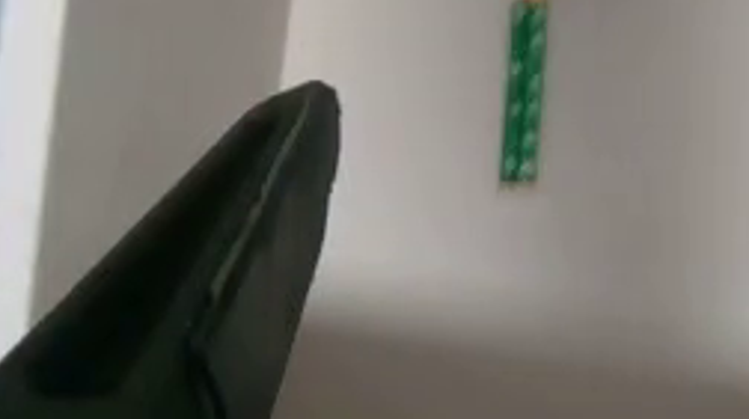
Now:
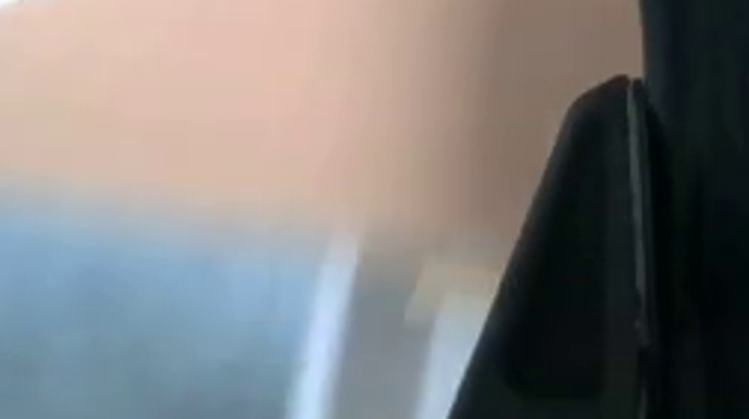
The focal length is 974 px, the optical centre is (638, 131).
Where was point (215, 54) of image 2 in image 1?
out of view
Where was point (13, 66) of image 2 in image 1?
out of view
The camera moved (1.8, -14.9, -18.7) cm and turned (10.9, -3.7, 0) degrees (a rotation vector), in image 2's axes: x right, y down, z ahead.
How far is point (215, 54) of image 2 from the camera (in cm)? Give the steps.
In image 1: out of view, so can't triangulate
Estimated depth ≈ 21.1 cm
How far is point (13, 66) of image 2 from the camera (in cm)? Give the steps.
In image 1: out of view, so can't triangulate
Estimated depth ≈ 21.6 cm
